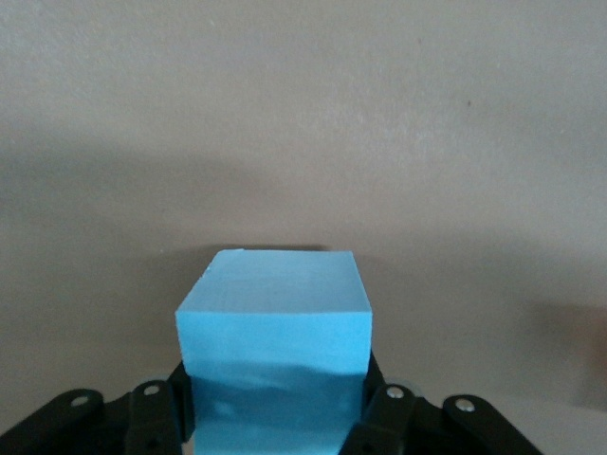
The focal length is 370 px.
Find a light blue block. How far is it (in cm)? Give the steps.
Location: (275, 322)
Edges: (182, 351), (369, 352)
Size in the image = √((369 − 182)² + (352 − 351)²) = 187 px
Physical size ≈ 5.8 cm
Distance from the camera = focal length × physical size ÷ size in the image = 370 × 5.8 ÷ 187 = 11.5 cm
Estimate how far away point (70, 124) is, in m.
0.161
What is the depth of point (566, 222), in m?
0.194
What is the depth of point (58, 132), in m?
0.161
